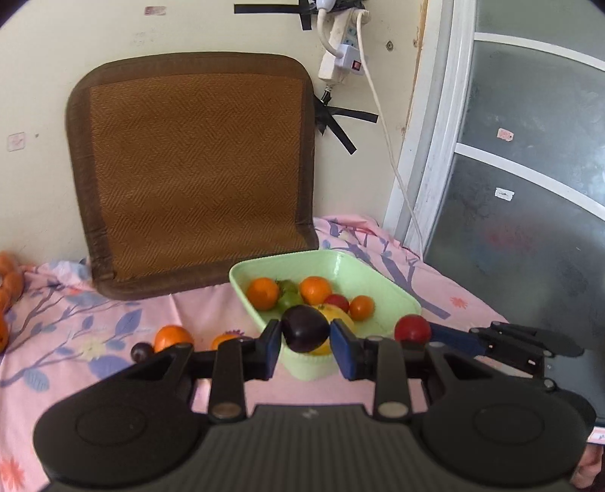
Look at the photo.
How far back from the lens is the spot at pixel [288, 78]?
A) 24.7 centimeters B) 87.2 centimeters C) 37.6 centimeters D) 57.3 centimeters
C
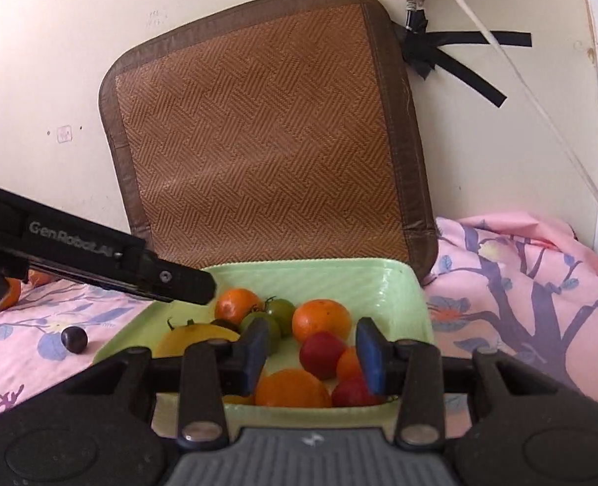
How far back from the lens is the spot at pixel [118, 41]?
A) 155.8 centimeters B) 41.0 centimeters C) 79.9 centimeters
B
